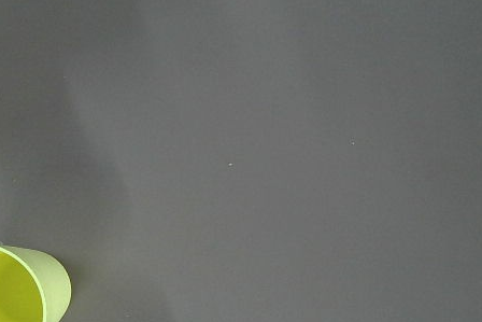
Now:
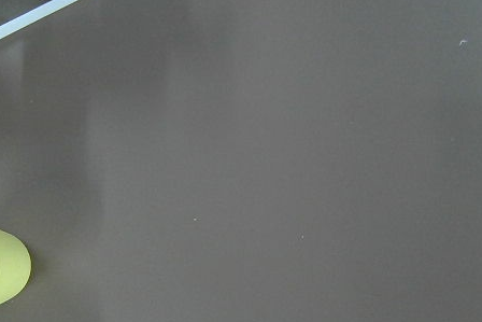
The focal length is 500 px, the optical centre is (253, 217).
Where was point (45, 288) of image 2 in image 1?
[93, 293]
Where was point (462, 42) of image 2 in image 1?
out of view
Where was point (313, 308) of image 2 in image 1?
[386, 214]
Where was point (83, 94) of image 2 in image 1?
[52, 65]
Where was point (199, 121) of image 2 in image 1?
[194, 53]
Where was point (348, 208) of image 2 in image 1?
[386, 95]
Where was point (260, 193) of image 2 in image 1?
[288, 110]
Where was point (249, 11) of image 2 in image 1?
out of view
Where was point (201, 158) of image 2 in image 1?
[211, 94]
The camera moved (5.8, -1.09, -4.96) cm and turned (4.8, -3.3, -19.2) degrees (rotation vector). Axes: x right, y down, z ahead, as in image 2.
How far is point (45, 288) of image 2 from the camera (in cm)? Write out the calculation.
In image 1: (93, 293)
Lens distortion: small
With the camera's turn undone = (93, 293) rotated by (-4.8, 3.3, 19.2) degrees = (99, 282)
Disparity in x = 99 - 45 = 54 px
Pixels from centre = 99 - 253 = -154 px
Depth = (focal length × move right - pixels from centre × move ahead) / disparity = (500 × 5.8 - (-154) × (-4.96)) / 54 = (2900 - 763.84) / 54 = 2136.16 / 54 = 39.6 cm
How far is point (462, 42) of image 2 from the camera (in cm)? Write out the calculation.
In image 1: out of view, so can't triangulate
Depth by eye ≈ 42.1 cm
